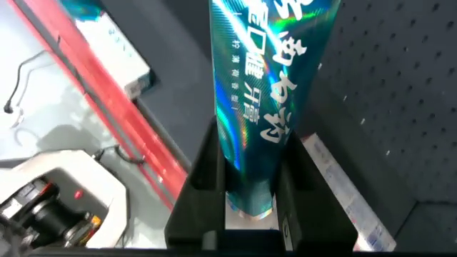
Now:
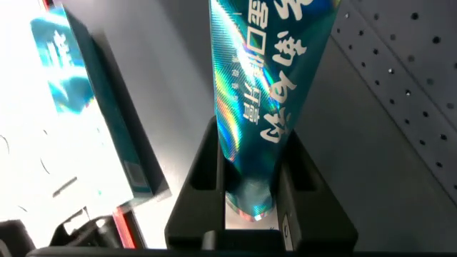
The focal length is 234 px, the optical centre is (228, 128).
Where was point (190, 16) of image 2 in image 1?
out of view
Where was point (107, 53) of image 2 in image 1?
out of view
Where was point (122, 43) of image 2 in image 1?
out of view
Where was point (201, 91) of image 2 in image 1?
[166, 21]
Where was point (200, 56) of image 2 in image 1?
out of view
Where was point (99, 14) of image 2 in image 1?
out of view
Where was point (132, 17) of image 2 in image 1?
out of view
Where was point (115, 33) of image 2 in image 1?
out of view
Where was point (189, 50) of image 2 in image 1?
out of view
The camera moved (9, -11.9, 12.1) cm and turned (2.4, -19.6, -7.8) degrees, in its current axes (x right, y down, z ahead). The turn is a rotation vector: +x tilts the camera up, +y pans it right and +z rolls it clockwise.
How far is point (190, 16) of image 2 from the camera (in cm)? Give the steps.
Same point in image 1: out of view, so can't triangulate
Estimated depth: about 31.8 cm
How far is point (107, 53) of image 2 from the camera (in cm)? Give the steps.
Same point in image 1: out of view, so can't triangulate
Estimated depth: about 28.5 cm
